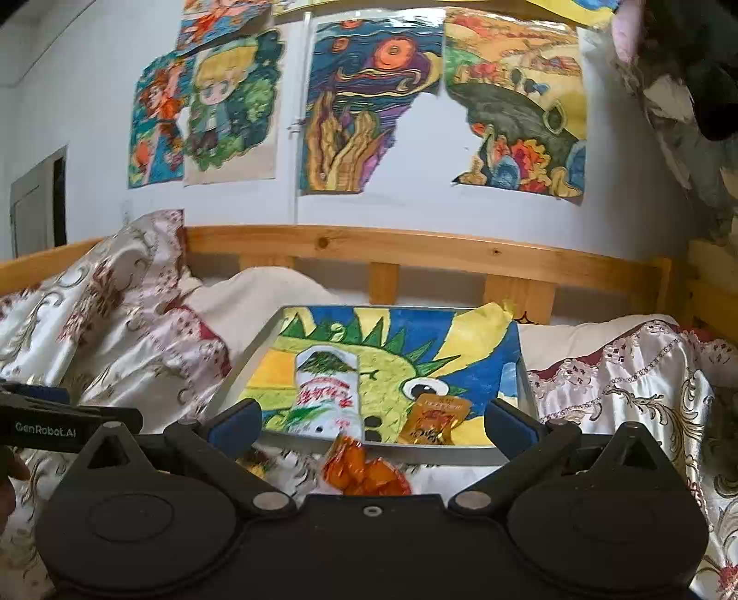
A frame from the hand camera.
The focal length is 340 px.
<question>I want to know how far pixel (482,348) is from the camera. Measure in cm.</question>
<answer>45.8 cm</answer>
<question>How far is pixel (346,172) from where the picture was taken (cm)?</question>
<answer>59.2 cm</answer>
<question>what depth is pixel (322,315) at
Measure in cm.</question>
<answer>53.7 cm</answer>
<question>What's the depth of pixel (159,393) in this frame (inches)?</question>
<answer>14.2 in</answer>
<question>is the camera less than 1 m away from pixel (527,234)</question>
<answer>Yes</answer>
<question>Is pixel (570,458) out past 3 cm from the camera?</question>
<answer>Yes</answer>
